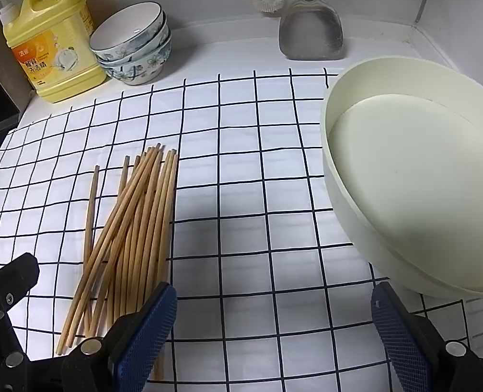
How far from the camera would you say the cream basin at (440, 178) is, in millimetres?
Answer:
about 269 millimetres
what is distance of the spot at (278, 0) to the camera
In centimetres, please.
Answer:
about 39.0 centimetres
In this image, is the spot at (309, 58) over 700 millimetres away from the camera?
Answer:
nope
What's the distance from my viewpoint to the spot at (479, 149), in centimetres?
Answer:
about 28.4 centimetres
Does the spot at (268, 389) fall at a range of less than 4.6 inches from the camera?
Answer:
nope
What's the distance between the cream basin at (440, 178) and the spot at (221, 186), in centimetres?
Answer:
about 24.3 centimetres
